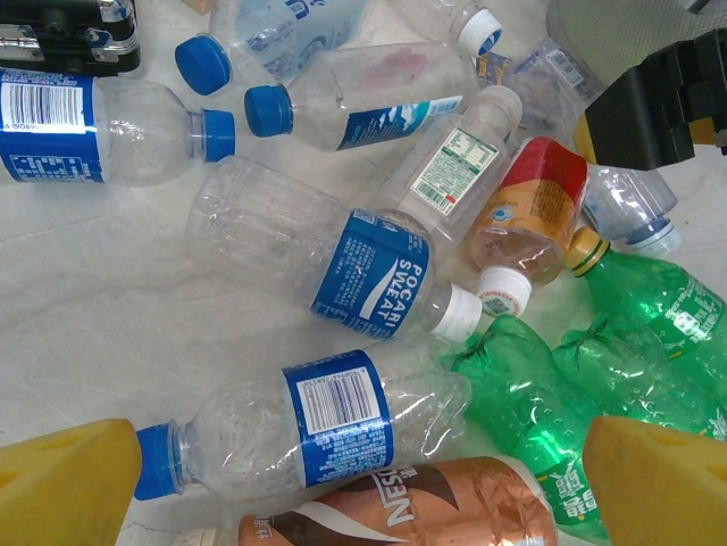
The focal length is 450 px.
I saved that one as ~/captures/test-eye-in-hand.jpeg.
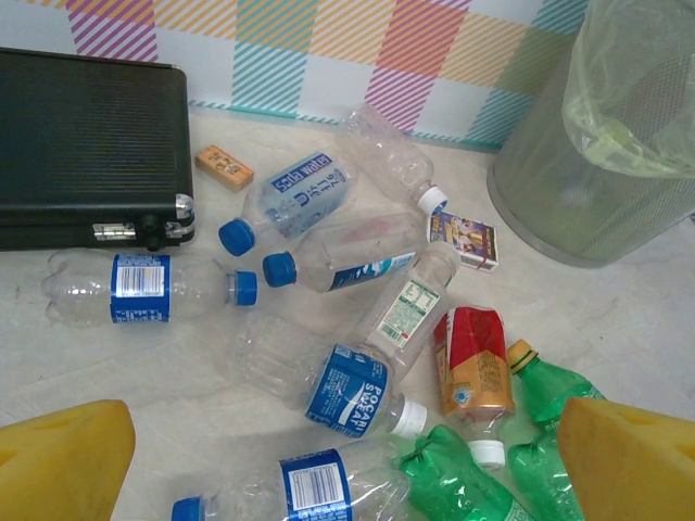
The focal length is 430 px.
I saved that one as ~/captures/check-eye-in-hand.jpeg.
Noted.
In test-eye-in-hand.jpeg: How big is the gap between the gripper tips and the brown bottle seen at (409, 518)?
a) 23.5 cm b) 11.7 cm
b) 11.7 cm
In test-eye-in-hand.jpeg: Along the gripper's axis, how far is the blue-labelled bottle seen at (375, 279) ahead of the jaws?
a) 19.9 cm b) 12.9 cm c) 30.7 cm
b) 12.9 cm
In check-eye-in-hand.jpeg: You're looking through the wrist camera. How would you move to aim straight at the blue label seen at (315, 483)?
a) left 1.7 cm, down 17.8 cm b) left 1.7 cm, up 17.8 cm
a) left 1.7 cm, down 17.8 cm
